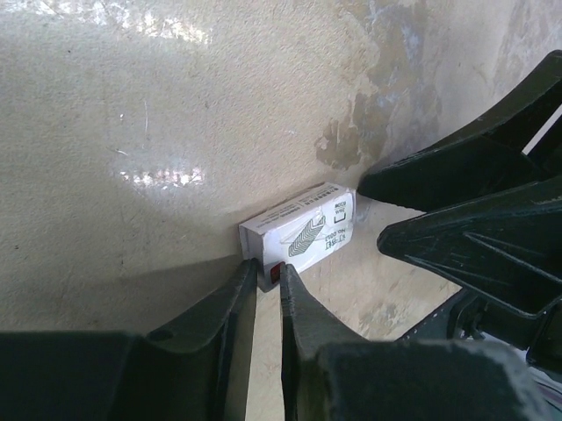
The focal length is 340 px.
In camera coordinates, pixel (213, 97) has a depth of 12.0 cm.
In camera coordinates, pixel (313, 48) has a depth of 14.3 cm.
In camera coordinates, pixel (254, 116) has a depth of 13.3 cm.
